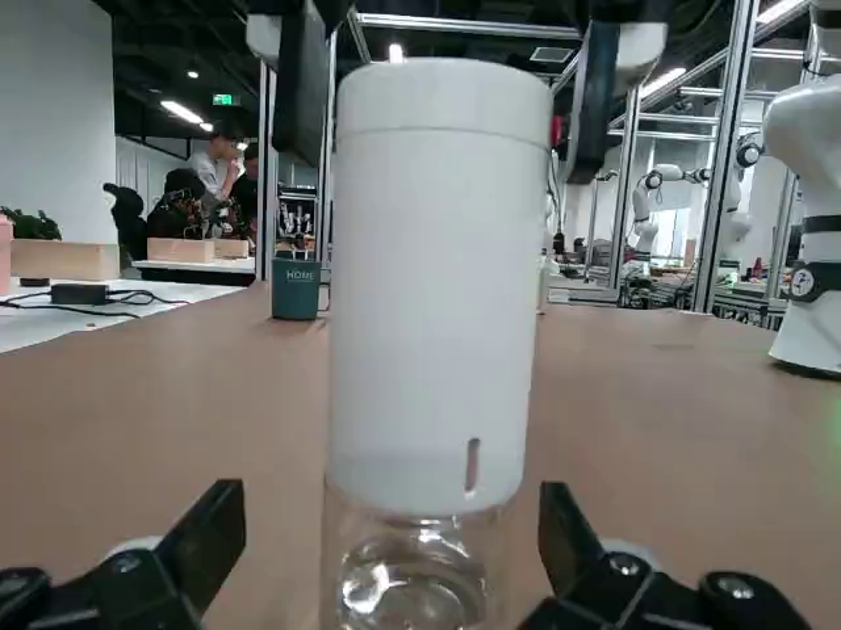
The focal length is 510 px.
- left/right + up/down from the tool axis to the white lid
Answer in a sentence.
- Shift 18 mm right and 106 mm up.
- Where along the depth axis is the white lid, counting from the camera? Answer in a sentence.
- I'd estimate 112 mm.
